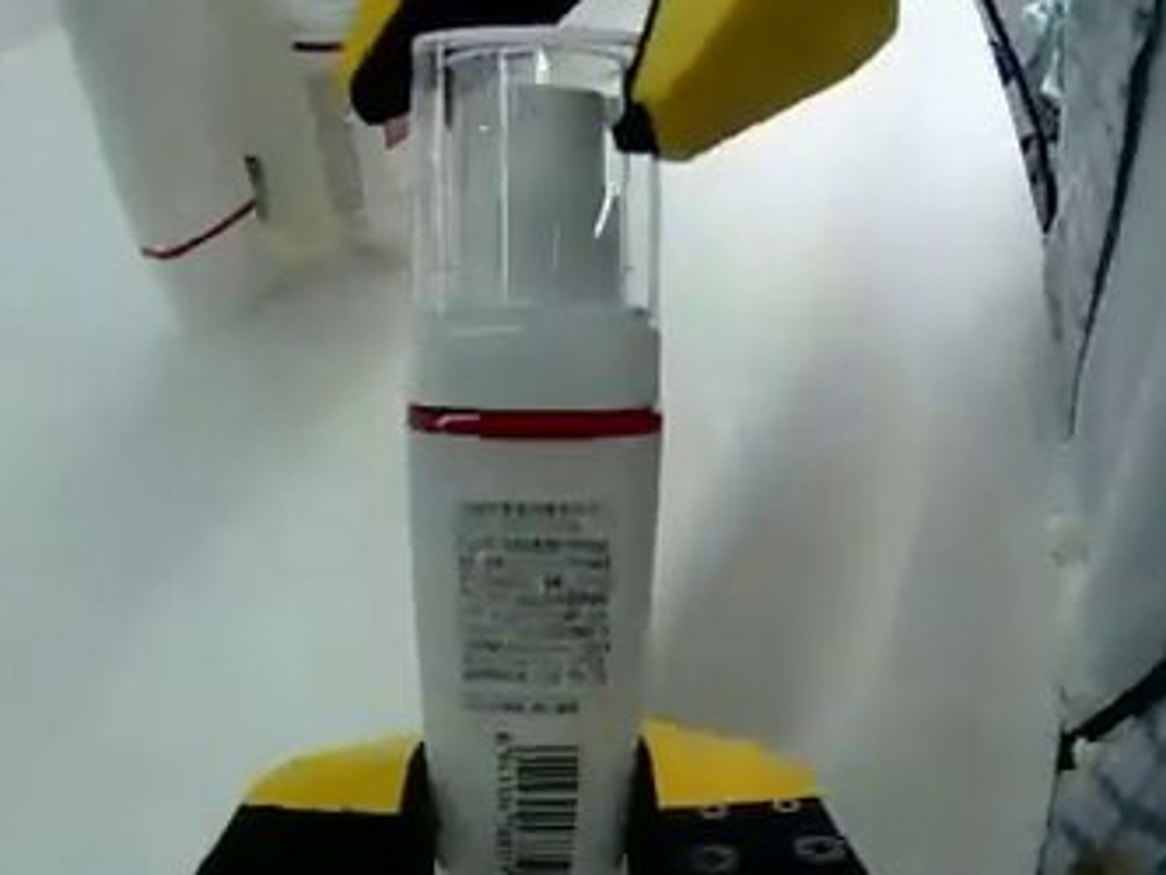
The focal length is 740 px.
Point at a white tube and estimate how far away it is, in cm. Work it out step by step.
Pixel: (537, 225)
Edges: (411, 469), (656, 469)
Span in pixels = 656 - 411 = 245 px
Actual span ~ 2.8 cm
Distance from the camera = focal length * actual span / span in pixels = 740 * 2.8 / 245 = 8.5 cm
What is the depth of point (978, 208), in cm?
27.5
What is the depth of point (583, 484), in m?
0.08
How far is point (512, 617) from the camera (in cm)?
8.3
